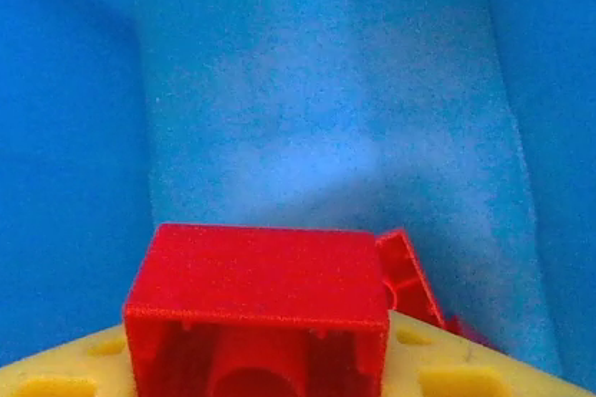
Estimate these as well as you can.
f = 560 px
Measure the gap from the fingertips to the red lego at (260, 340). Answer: about 2.9 centimeters
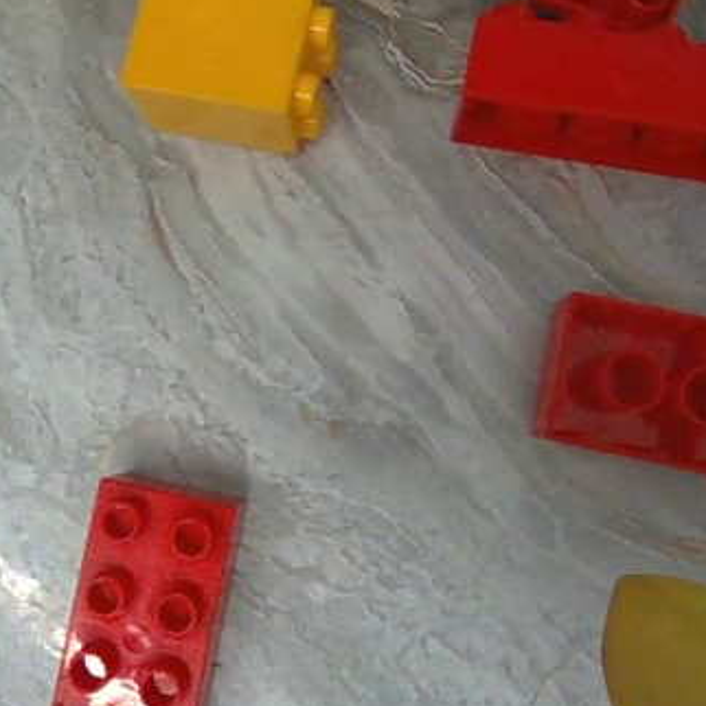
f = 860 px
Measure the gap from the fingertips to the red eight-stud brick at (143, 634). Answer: about 10.2 centimeters
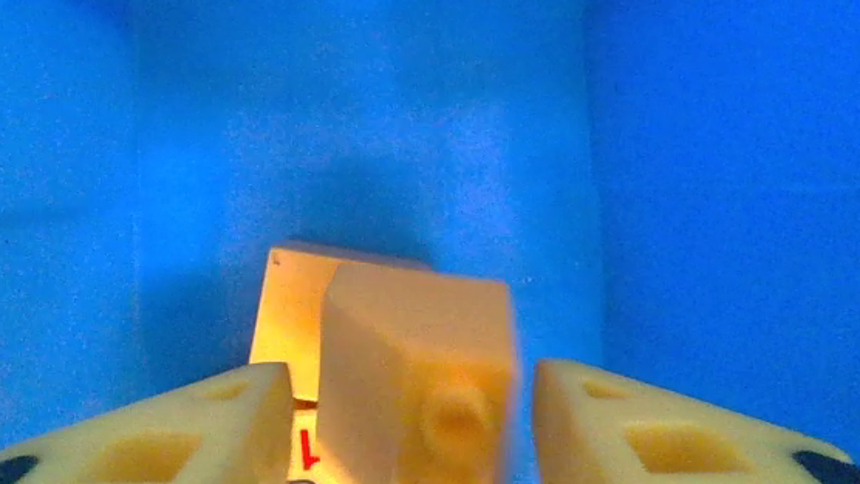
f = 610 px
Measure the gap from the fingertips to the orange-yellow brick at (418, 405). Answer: about 1.1 centimeters
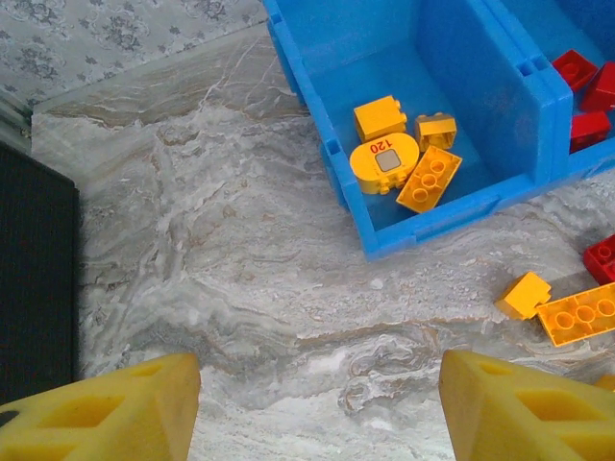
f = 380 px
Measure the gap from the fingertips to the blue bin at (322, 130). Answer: about 20.7 centimeters
